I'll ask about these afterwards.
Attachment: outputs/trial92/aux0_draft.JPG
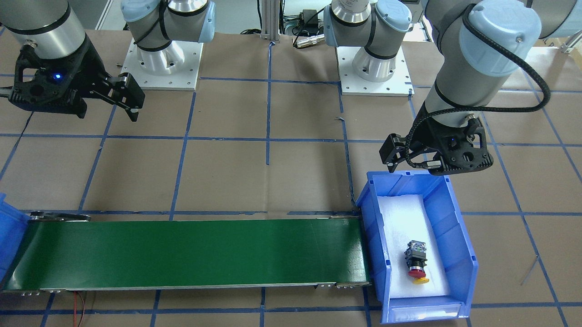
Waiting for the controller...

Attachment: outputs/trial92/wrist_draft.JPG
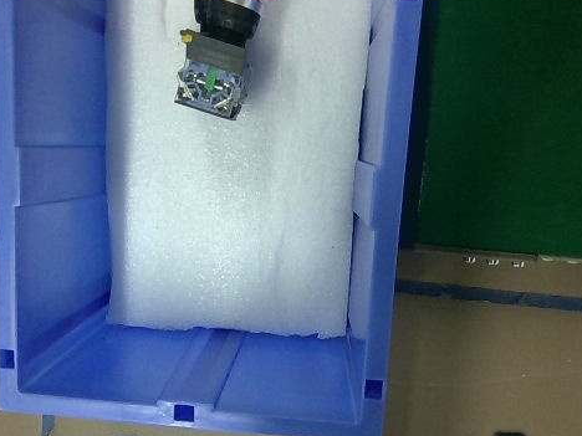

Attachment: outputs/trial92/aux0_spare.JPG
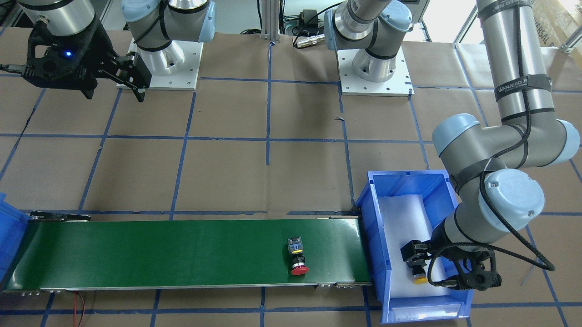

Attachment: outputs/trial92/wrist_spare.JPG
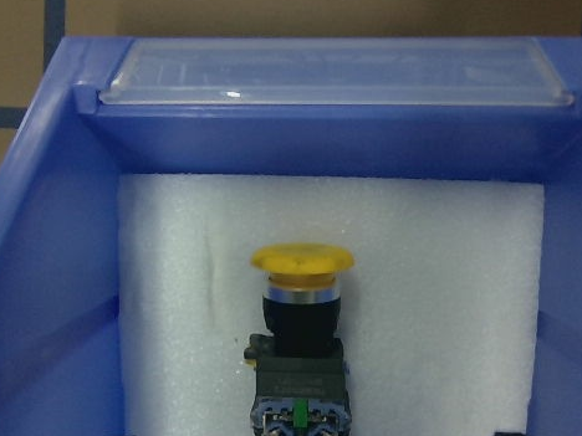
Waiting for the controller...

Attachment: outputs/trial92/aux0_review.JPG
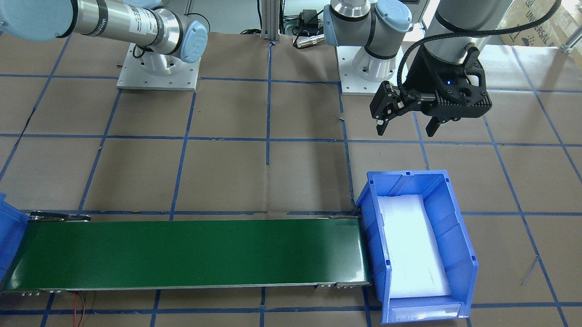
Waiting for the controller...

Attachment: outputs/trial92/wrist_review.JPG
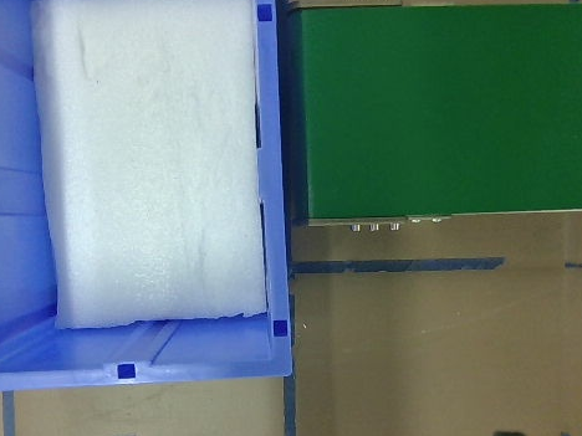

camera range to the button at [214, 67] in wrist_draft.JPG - 32.4 cm
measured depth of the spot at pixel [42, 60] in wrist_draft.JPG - 30.6 cm
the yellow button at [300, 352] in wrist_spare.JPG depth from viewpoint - 21.2 cm
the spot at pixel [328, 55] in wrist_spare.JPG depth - 21.0 cm
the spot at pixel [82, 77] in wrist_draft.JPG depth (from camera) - 35.3 cm
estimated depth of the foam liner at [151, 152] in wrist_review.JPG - 44.9 cm
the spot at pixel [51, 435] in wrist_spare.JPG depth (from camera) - 18.4 cm
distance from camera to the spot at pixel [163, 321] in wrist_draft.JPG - 39.5 cm
